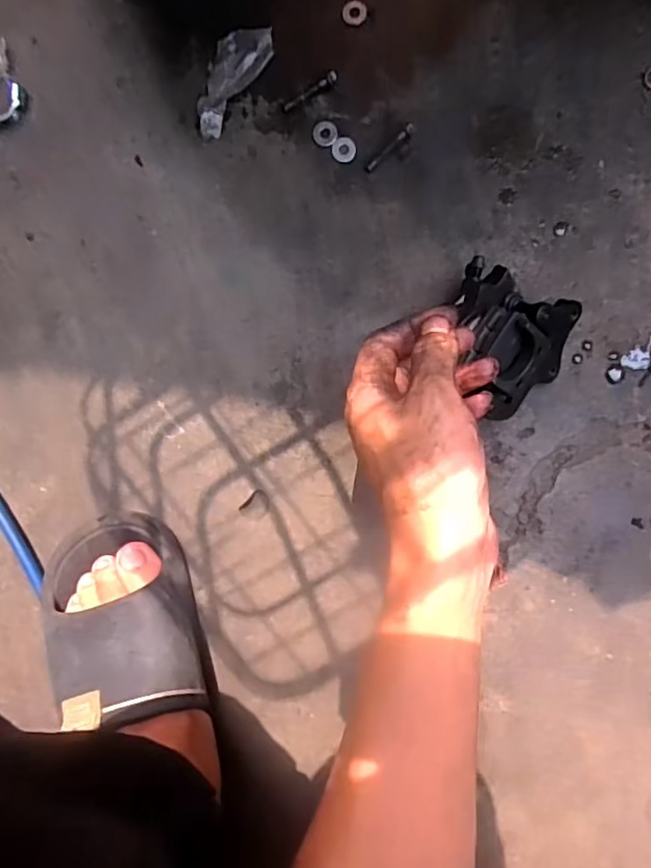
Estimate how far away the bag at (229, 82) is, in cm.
44.6
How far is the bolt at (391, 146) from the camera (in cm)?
44.1
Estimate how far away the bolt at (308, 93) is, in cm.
44.0
